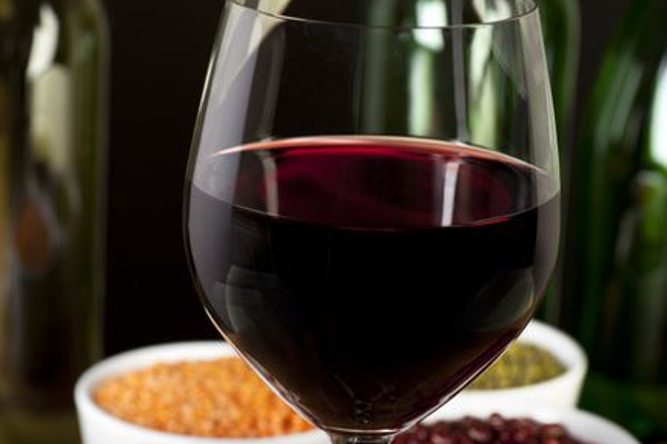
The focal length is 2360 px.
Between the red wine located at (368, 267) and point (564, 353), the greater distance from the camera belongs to point (564, 353).
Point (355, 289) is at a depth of 53 cm.
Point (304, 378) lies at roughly 54 cm from the camera.
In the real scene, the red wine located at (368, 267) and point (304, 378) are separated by 3 cm, point to point.
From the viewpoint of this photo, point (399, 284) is 53 cm away.
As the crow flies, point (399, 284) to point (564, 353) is 27 cm.
